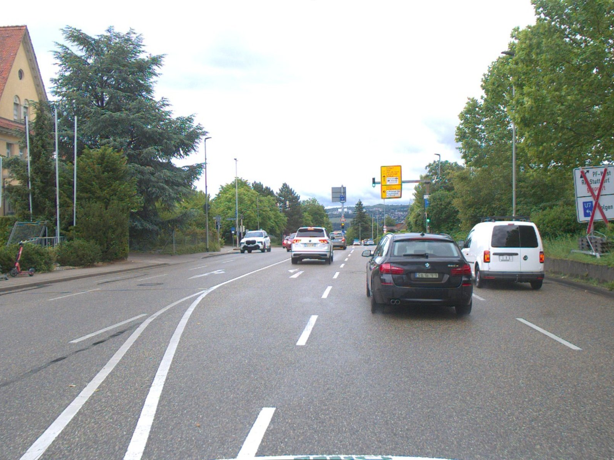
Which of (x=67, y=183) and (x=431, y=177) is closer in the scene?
(x=67, y=183)

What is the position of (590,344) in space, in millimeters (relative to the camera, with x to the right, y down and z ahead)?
(3883, 1494, 8478)

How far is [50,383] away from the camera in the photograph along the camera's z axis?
634 cm

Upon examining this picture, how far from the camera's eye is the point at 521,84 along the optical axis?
72.5ft

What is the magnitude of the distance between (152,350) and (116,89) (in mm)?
37043

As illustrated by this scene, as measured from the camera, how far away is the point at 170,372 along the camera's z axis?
680 cm

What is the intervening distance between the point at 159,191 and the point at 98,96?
8.76 meters

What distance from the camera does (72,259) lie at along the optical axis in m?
28.4

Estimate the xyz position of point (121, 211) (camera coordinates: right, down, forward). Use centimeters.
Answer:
(-938, -92, 3140)

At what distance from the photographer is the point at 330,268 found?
83.5 feet

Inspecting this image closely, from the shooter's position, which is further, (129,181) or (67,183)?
(129,181)

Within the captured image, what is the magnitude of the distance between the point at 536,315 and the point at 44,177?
28.0m

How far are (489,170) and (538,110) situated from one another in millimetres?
14503

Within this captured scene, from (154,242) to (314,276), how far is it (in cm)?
2681

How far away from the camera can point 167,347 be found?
8.26 m

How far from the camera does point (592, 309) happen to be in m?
12.5

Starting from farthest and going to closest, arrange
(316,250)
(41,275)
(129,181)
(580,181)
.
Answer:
(129,181) > (316,250) > (41,275) > (580,181)

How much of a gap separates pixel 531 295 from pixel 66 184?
82.6 feet

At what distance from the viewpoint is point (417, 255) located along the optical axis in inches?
406

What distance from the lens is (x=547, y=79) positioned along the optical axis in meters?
20.3

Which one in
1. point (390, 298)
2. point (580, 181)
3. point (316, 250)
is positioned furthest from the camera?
point (316, 250)

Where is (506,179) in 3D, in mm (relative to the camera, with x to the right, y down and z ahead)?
(9218, -2231, 28548)

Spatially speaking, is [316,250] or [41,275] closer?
[41,275]
